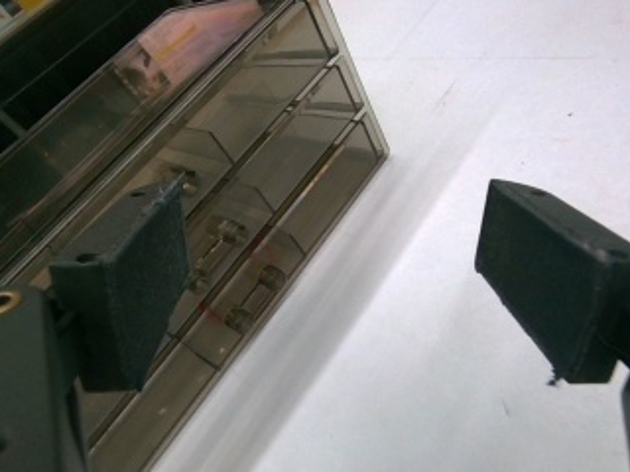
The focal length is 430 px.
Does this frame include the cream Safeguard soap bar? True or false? false
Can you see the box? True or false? true
